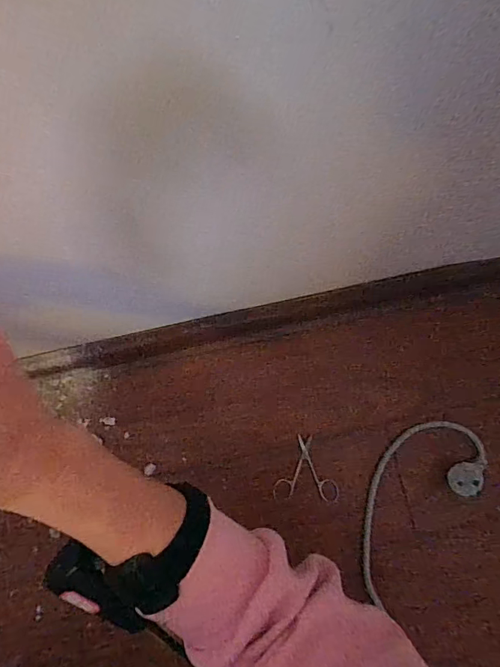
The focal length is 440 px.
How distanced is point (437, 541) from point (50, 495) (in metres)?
0.420

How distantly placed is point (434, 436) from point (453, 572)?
0.139 meters

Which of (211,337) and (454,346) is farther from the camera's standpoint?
(211,337)

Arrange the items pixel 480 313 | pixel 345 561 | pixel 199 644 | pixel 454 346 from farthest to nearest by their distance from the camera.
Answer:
1. pixel 345 561
2. pixel 454 346
3. pixel 480 313
4. pixel 199 644

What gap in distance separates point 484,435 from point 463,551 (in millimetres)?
118

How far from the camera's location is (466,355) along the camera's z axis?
1.266ft

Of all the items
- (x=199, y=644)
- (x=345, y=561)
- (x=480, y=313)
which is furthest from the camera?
(x=345, y=561)

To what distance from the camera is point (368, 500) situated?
48.6cm

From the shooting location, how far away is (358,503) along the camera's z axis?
485mm

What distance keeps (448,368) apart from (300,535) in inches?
9.40

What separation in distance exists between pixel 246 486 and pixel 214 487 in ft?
0.123

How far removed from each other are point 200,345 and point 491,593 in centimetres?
38.4

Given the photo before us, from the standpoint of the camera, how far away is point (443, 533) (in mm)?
463

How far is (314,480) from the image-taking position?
495 millimetres

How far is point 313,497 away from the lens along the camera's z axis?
49.2cm

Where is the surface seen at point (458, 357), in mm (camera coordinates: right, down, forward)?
(187, 22, 399)

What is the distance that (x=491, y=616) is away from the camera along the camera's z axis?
440mm

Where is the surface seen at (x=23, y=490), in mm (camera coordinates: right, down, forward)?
(-104, 72, 204)

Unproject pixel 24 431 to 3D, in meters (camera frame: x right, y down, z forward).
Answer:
(-0.102, 0.044, 0.201)

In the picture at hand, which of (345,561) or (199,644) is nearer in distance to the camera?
(199,644)

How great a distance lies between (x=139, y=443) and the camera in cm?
50.9

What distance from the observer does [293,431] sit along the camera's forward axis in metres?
0.506

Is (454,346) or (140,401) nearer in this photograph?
(454,346)
